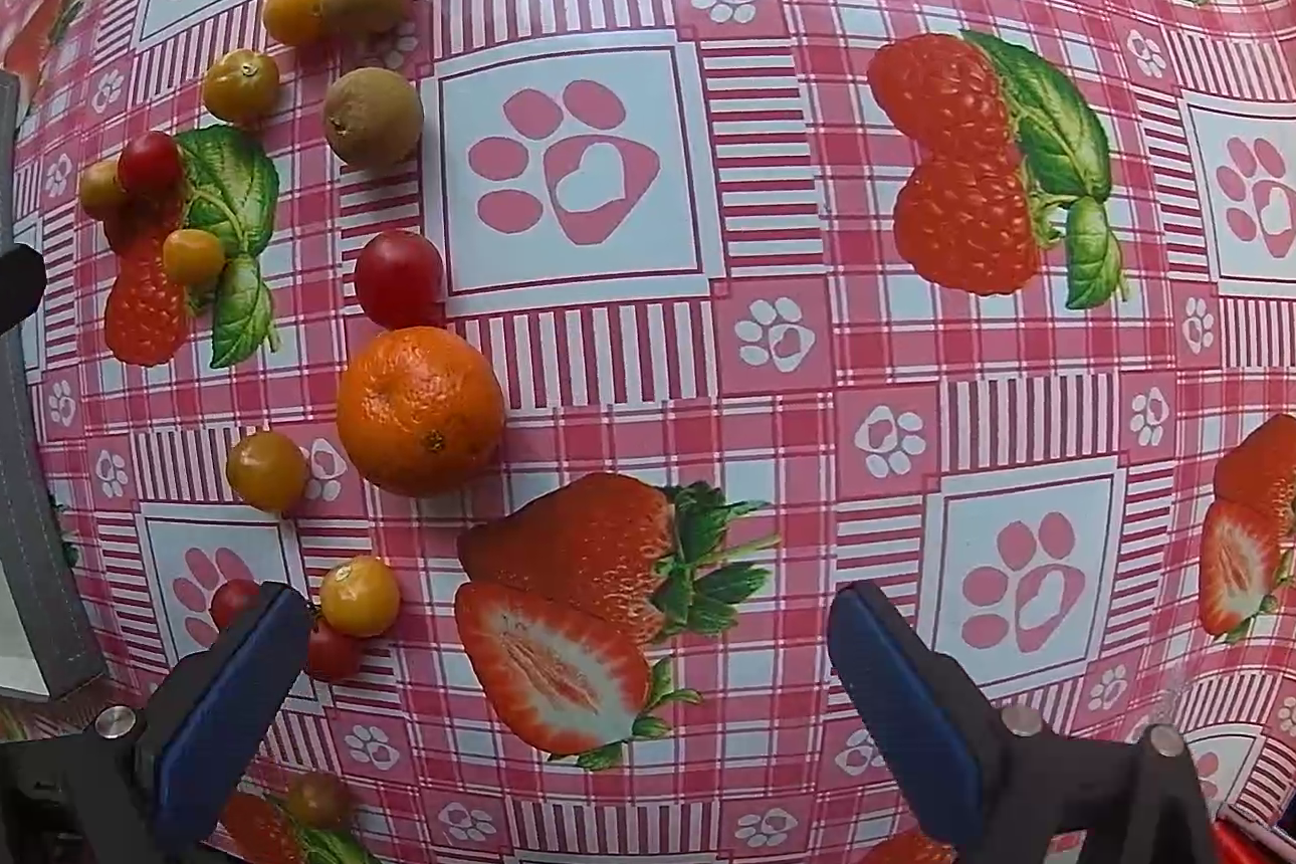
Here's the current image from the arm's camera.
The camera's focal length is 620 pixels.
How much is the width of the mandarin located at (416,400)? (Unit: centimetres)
It measures about 3.8 cm.

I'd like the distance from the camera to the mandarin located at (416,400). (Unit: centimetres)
That's 12.7 cm.

